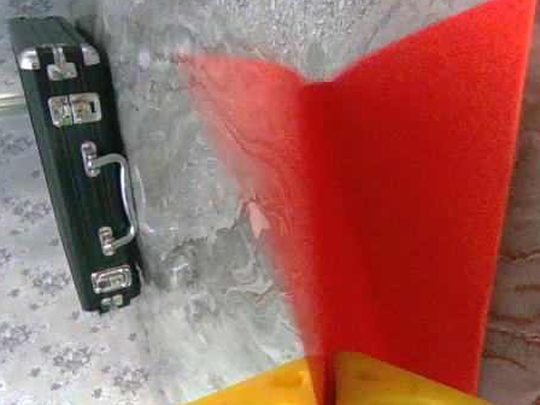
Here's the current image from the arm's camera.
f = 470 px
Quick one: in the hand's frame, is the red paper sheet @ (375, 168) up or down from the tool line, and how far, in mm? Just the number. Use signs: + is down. -25
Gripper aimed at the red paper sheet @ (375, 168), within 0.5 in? No
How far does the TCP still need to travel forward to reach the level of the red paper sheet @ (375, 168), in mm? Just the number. 50
